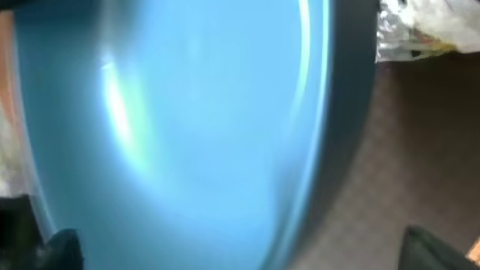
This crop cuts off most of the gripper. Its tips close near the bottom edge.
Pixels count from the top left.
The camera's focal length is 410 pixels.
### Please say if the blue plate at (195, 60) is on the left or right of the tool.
left

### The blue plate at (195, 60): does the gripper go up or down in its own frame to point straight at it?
up

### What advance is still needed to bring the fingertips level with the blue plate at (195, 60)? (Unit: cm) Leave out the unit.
8.8

